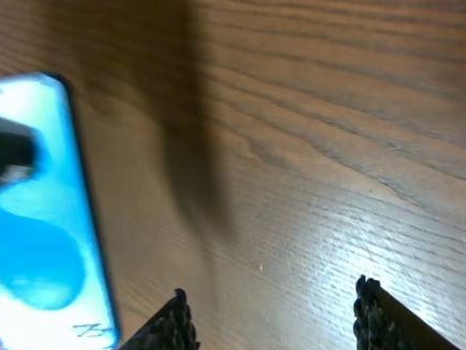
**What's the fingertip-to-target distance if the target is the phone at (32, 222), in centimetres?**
About 16 cm.

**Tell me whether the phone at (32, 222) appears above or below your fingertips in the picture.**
Above.

